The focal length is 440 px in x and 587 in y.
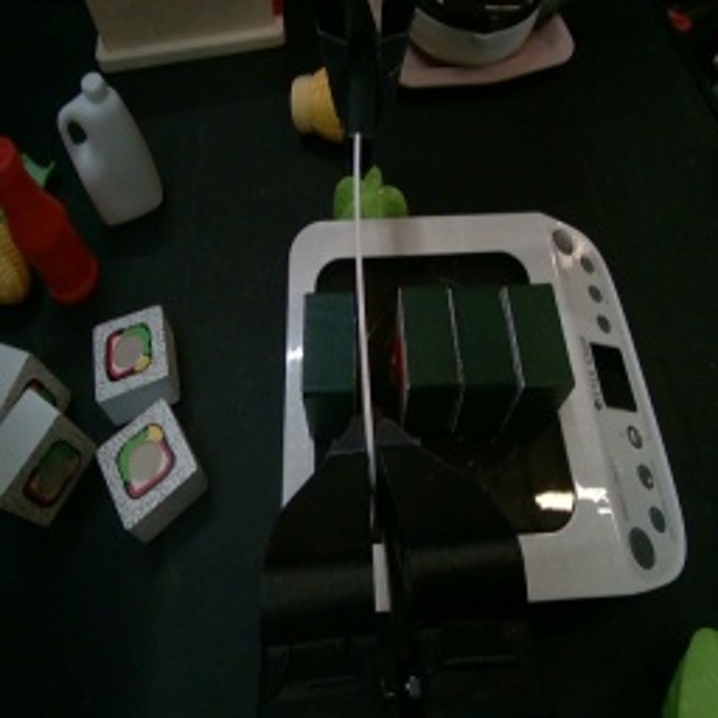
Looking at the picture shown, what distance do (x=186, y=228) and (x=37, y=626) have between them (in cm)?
20.7

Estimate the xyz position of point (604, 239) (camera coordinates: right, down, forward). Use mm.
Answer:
(178, -67, 318)

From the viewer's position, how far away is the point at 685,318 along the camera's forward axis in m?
0.293

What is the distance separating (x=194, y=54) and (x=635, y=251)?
389 millimetres

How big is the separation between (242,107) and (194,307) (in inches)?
6.20

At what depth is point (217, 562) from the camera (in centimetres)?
23.7

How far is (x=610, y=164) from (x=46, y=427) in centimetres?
40.7

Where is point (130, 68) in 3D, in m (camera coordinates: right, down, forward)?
(-0.209, -0.200, 0.396)

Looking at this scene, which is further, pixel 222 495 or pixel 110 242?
pixel 110 242

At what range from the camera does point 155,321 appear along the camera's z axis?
0.262 m

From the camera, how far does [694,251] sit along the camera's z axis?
12.33 inches

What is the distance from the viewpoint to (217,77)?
39.4 centimetres

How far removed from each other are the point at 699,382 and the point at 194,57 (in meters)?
0.446

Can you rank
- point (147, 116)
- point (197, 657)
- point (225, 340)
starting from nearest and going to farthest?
1. point (197, 657)
2. point (225, 340)
3. point (147, 116)

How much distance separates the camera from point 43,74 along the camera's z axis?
1.322 feet

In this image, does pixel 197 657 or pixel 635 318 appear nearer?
pixel 197 657

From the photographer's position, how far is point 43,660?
0.216 m

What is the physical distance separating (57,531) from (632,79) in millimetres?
505

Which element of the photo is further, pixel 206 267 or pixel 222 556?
pixel 206 267

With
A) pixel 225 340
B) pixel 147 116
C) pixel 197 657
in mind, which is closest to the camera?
pixel 197 657

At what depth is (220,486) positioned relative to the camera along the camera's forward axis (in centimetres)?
25.3

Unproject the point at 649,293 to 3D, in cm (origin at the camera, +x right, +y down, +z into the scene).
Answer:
(19.9, -3.6, 30.0)

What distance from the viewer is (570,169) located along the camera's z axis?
34.5 centimetres
